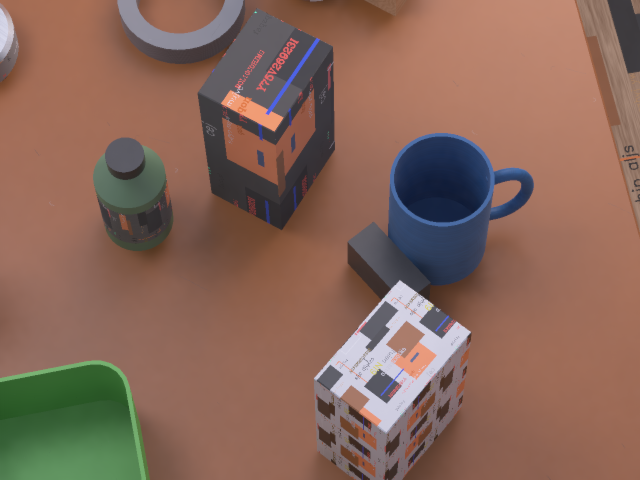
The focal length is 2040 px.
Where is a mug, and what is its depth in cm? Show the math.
Pixel: (447, 195)
Edges: (404, 253), (482, 151)
Size in pixels = √((482 - 404)² + (253 - 151)²) = 128 px
True size ≈ 10.4 cm
Depth = focal length × true size / size in pixels = 2040 × 10.4 / 128 = 165.8 cm
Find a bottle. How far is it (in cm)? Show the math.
Pixel: (133, 195)
Edges: (98, 202), (167, 185)
Size in pixels = √((167 - 98)² + (202 - 185)²) = 71 px
True size ≈ 5.5 cm
Depth = focal length × true size / size in pixels = 2040 × 5.5 / 71 = 158.0 cm
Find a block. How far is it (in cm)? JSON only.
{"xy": [383, 263], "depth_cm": 159.4}
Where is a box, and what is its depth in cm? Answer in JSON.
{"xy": [391, 387], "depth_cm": 142.7}
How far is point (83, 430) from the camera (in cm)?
158.0
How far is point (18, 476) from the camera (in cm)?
156.5
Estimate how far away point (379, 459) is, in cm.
147.4
